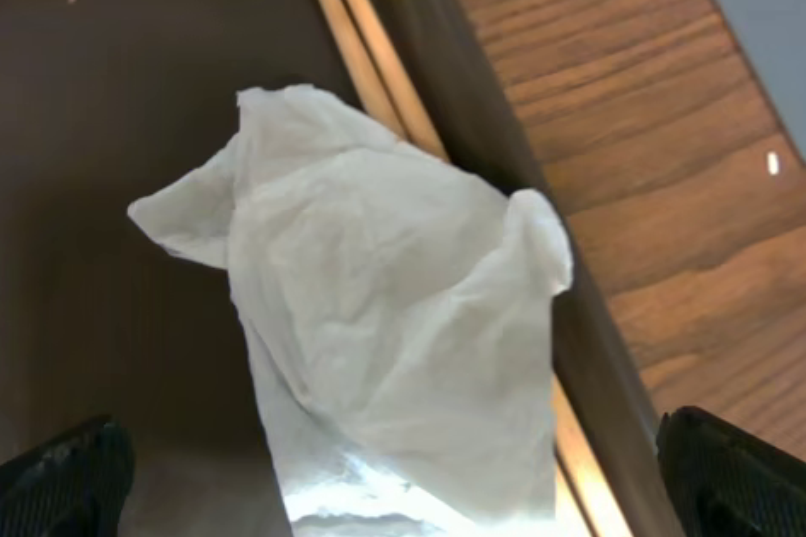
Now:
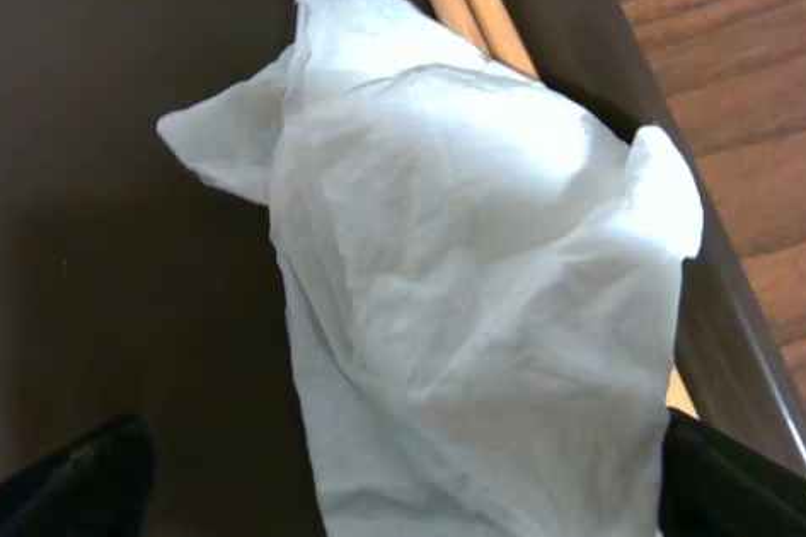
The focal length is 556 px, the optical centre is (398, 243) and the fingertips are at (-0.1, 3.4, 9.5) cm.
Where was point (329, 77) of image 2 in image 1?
[270, 165]
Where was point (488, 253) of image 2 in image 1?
[404, 298]
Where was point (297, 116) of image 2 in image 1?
[245, 198]
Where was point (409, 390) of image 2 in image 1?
[352, 414]
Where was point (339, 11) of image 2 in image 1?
[275, 110]
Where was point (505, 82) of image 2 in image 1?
[411, 160]
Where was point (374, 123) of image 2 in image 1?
[307, 201]
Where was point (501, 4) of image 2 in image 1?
[414, 91]
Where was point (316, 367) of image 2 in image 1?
[277, 402]
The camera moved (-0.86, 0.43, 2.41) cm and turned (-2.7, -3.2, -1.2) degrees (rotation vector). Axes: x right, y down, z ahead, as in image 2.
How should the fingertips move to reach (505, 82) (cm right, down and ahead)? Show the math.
Match in image 1: (411, 160)
Lens distortion: small
With the camera's turn undone = (411, 160) rotated by (2.7, 3.2, 1.2) degrees = (444, 133)
Parallax in x = 444 - 505 = -61 px
Pixels from centre = 444 - 398 = 46 px
Depth = (focal length * move right - pixels from centre * move ahead) / parallax = (556 * (-0.86) - 46 * 2.41) / (-61) = (-478.16 - 110.86) / (-61) = -589.02 / (-61) = 9.7 cm
Right of the camera = (x - centre x) * depth / focal length = (505 - 398) * 9.7 / 556 = 1.9 cm
Down from the camera = (y - centre y) * depth / focal length = (82 - 243) * 9.7 / 556 = -2.8 cm
Offset = (right, down, depth) - fingertips = (1.9, -2.8, 9.7) - (-0.1, 3.4, 9.5) = (2.0, -6.2, 0.2) cm
Would closing now pinch that exact spot? no
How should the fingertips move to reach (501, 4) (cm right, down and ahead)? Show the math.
Match in image 1: (414, 91)
Lens distortion: small
With the camera's turn undone = (414, 91) rotated by (2.7, 3.2, 1.2) degrees = (449, 63)
Parallax in y = 63 - 4 = 59 px
Pixels from centre = 63 - 243 = -180 px
Depth = (focal length * move down - pixels from centre * move ahead) / parallax = (556 * 0.43 - (-180) * 2.41) / 59 = (239.08 - (-433.8)) / 59 = 672.88 / 59 = 11.4 cm
Right of the camera = (x - centre x) * depth / focal length = (501 - 398) * 11.4 / 556 = 2.1 cm
Down from the camera = (y - centre y) * depth / focal length = (4 - 243) * 11.4 / 556 = -4.9 cm
Offset = (right, down, depth) - fingertips = (2.1, -4.9, 11.4) - (-0.1, 3.4, 9.5) = (2.2, -8.3, 1.9) cm
Would closing now pinch that exact spot? no
